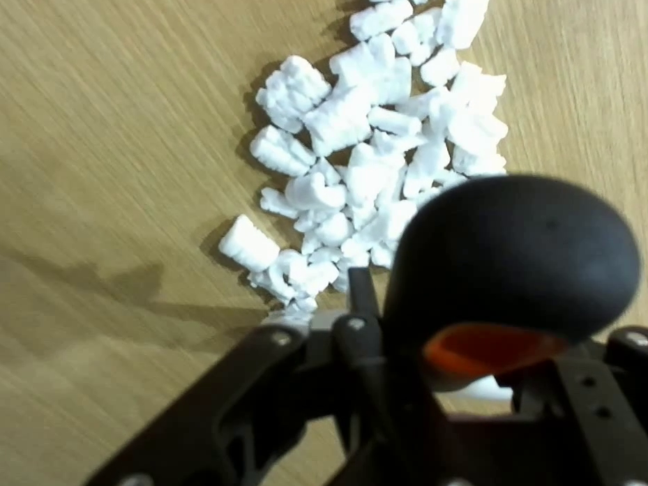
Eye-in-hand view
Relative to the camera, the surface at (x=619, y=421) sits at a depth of 9 cm.
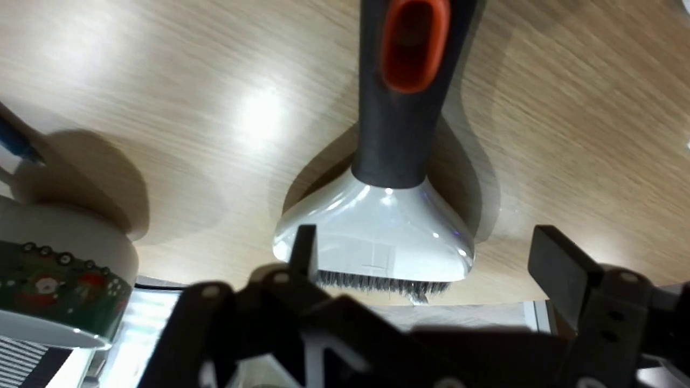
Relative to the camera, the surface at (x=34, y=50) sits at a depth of 18 cm.
